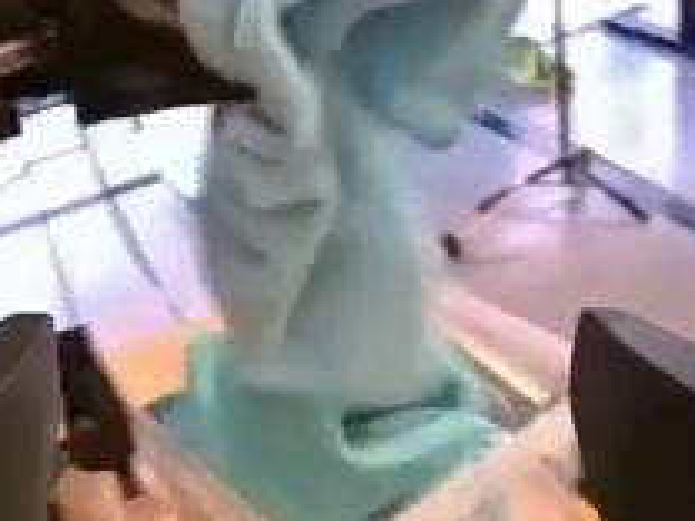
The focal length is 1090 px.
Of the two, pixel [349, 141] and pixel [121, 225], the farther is pixel [121, 225].
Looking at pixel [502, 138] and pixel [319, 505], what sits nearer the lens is pixel [319, 505].
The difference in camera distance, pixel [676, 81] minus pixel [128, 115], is 2.85 meters.
